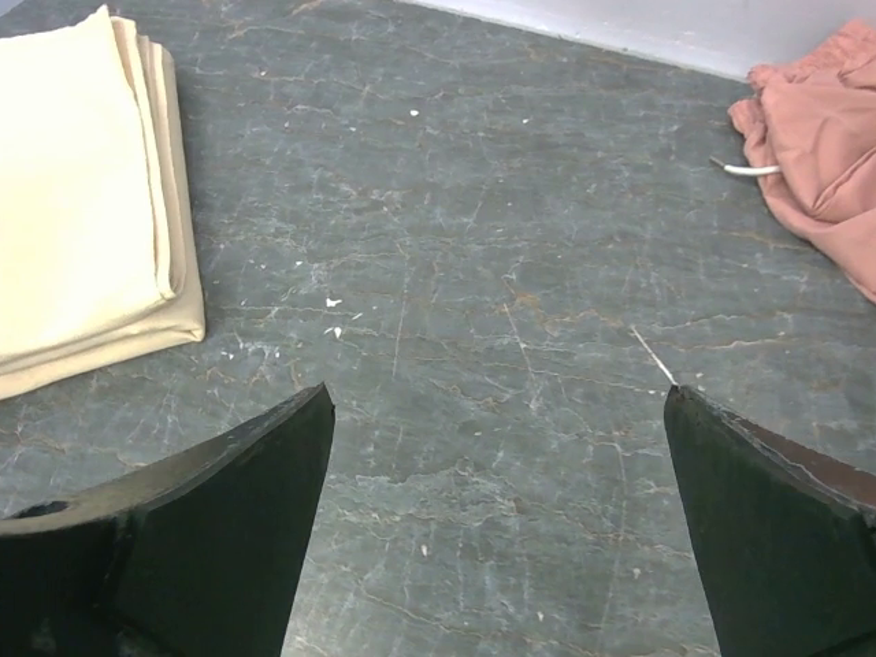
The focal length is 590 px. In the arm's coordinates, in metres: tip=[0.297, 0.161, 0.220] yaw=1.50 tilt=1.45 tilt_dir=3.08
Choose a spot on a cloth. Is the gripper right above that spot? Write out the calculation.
Cloth: at (65, 294)
Going straight down, the gripper lands at: (506, 562)
Offset right in the picture ≈ -0.279 m
Offset up in the picture ≈ 0.150 m
Picture right, in the arm's axes = (cos(yaw), sin(yaw)) = (cos(1.50), sin(1.50)) = (0.071, 0.997)
Picture up, in the arm's axes = (-sin(yaw), cos(yaw)) = (-0.997, 0.071)
Move = offset right × picture right + offset up × picture up = -0.279 × (0.071, 0.997) + 0.150 × (-0.997, 0.071) = (-0.169, -0.268) m
Target = tip + move = (0.297, 0.161) + (-0.169, -0.268) = (0.128, -0.107) m
Distance to move = √((-0.169)² + (-0.268)²) = 0.317 m
Lined up (within 0.02 m)? 0.317 ≥ 0.02, so no
